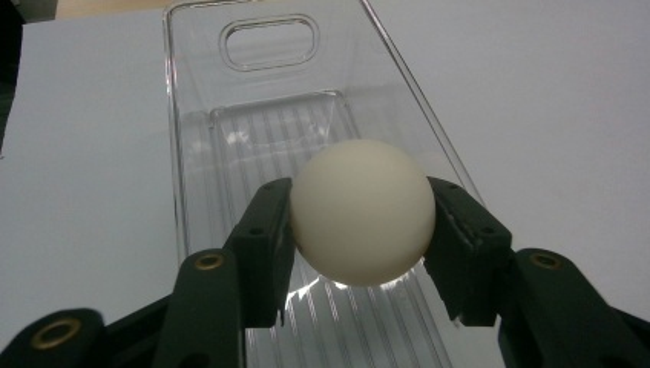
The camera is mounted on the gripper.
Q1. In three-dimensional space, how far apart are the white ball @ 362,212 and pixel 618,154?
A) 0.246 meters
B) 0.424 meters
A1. A

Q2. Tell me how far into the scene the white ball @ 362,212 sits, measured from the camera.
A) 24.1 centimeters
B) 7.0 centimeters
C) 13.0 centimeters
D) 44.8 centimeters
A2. B

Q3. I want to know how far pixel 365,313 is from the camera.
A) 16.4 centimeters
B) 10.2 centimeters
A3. A

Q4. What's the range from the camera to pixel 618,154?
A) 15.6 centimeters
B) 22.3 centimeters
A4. B

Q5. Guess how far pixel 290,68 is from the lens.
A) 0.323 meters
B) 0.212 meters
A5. B

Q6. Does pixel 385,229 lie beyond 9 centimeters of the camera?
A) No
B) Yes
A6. A

